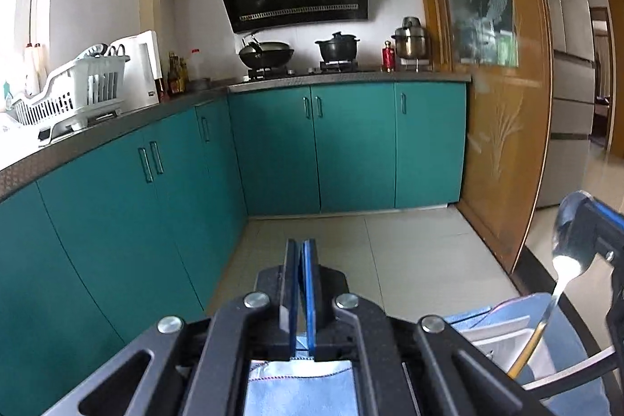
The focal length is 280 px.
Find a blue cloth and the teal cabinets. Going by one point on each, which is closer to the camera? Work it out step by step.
Blue cloth: at (295, 408), depth ≈ 23.8 cm
Teal cabinets: at (345, 147), depth ≈ 140.8 cm
Depths: 23.8 < 140.8
Closer to the camera: blue cloth
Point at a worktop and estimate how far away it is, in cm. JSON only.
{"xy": [129, 125], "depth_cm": 60.7}
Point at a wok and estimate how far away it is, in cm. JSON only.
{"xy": [266, 55], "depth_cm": 139.6}
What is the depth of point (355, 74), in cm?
125.5
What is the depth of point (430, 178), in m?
1.437
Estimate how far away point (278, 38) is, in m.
1.670
